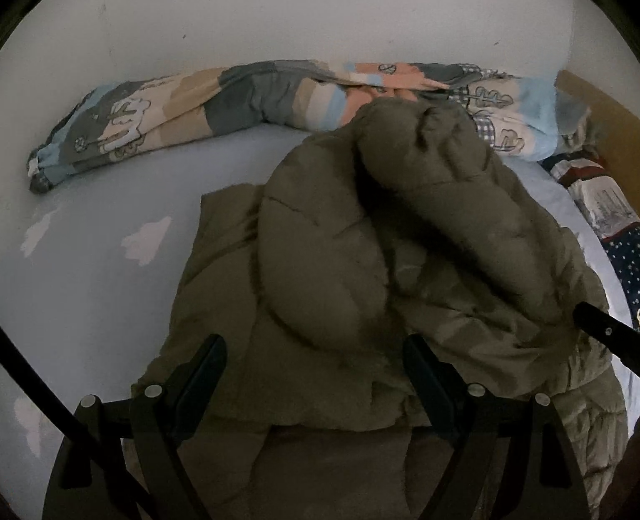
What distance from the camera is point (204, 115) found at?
406 millimetres

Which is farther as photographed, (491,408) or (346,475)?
(346,475)

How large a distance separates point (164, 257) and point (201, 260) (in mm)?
139

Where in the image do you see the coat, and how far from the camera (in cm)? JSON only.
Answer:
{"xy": [350, 256], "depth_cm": 14.3}

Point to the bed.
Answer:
(92, 281)

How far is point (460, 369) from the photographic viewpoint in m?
0.109

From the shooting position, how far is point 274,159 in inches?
15.48

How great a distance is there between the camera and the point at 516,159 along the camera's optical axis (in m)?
0.490

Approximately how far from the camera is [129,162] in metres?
0.417

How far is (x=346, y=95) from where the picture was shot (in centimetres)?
41.6

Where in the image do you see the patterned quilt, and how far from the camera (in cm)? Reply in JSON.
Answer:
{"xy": [234, 98], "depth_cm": 40.6}

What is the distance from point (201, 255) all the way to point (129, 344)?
13.6cm

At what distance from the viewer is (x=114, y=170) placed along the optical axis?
0.403m

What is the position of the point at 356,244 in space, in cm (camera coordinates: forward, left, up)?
(14.7, -2.1, 0.9)

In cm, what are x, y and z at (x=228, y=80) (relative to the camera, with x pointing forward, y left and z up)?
(38.8, 17.6, 35.2)

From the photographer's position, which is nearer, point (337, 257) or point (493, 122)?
point (337, 257)

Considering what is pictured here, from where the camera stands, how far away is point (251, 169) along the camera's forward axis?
372 millimetres

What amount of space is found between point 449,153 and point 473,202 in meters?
0.032

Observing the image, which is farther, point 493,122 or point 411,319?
point 493,122

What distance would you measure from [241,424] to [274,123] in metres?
0.540
